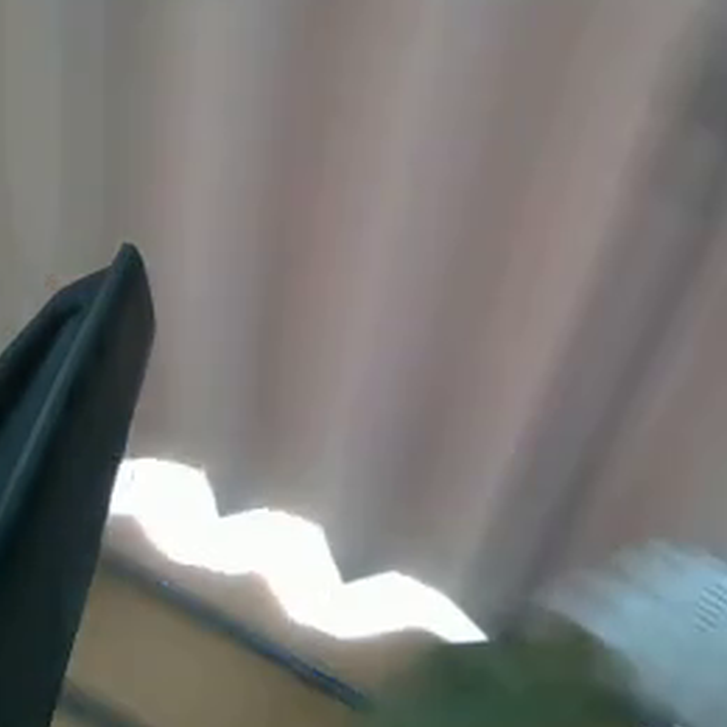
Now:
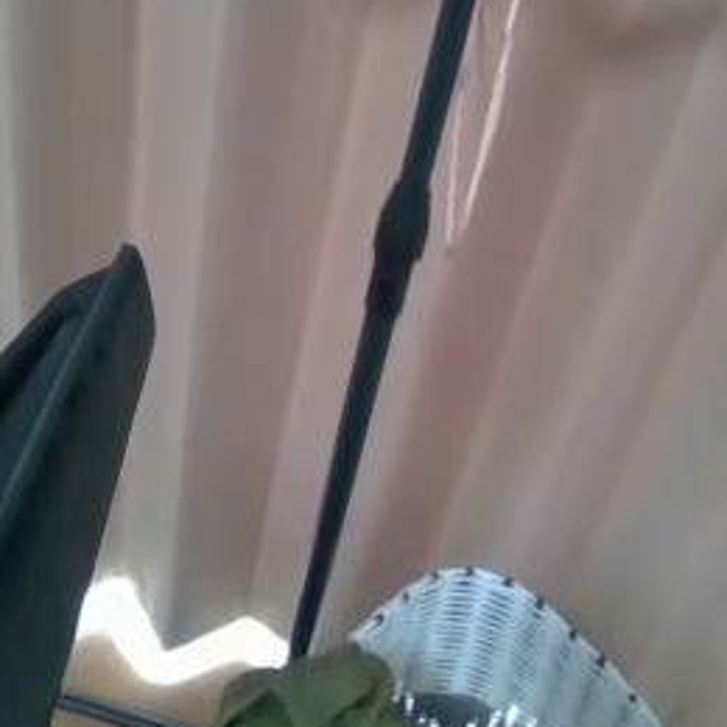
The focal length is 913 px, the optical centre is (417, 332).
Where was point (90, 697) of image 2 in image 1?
[249, 629]
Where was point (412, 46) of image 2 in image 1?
out of view
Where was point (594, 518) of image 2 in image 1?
out of view
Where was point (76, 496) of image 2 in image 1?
on the gripper
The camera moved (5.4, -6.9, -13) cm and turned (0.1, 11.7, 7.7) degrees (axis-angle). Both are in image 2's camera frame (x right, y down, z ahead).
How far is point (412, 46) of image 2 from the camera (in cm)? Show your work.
In image 1: out of view, so can't triangulate
Depth by eye ≈ 76.2 cm
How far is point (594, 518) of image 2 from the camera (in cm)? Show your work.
In image 1: out of view, so can't triangulate
Depth by eye ≈ 110.1 cm
